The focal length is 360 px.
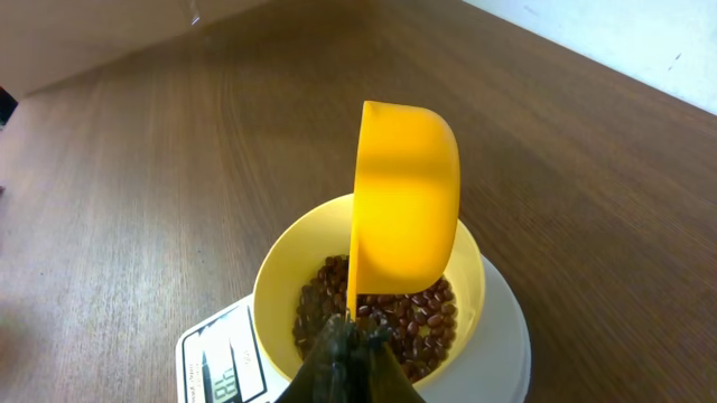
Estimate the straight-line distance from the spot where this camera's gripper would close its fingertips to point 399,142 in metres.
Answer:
0.053

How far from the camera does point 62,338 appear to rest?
0.306 m

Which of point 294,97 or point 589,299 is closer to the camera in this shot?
point 589,299

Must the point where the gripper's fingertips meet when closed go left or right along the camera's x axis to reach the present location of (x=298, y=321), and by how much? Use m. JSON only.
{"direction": "left", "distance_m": 0.033}

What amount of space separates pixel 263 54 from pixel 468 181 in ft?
1.474

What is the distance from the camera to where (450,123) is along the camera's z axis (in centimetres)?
38.5

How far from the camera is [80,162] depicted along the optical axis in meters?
0.501

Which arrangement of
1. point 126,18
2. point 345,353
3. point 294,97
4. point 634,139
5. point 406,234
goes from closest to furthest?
point 345,353
point 406,234
point 634,139
point 294,97
point 126,18

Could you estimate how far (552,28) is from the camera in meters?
0.440

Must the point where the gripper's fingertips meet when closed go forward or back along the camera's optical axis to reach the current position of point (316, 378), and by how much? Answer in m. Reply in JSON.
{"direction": "back", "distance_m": 0.033}

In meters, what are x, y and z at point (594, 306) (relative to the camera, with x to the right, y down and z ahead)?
(0.153, 0.068, 0.231)

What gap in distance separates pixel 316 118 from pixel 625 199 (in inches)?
12.69

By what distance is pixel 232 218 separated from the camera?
35.9 centimetres

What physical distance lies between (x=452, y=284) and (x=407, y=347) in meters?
0.046

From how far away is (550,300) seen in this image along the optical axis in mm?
240

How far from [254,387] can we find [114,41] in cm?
81.0

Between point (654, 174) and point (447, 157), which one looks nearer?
point (447, 157)

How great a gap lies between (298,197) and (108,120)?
41.7 centimetres

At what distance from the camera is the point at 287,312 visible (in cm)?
20.9

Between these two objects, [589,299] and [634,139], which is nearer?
[589,299]

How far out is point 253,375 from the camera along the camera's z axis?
0.745 feet

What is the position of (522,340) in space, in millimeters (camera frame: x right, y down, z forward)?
(89, 74, 192)

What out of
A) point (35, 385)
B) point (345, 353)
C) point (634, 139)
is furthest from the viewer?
point (634, 139)

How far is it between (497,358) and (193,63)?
679mm

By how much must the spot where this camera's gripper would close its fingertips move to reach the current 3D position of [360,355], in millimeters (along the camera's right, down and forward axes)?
(1, -4, -22)

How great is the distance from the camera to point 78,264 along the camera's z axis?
0.363 meters

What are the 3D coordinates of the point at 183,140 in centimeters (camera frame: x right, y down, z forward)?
(-22.8, -8.0, 47.9)
